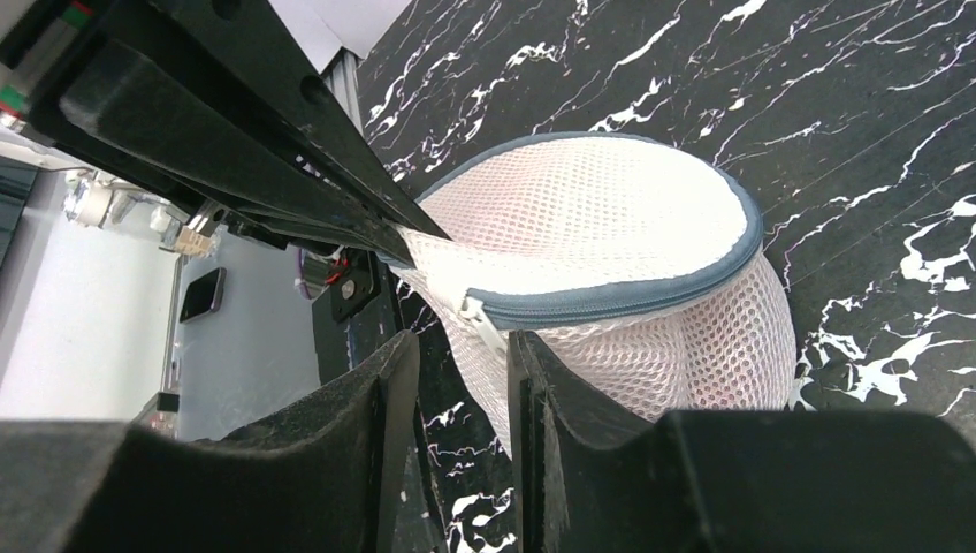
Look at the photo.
Q1. How far is the bag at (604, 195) in front of your fingers, counting only the direction they point?
A1. 8.2 centimeters in the pointing direction.

Q2. Is the bag on the gripper's line, within 3 centimeters?
A2. nope

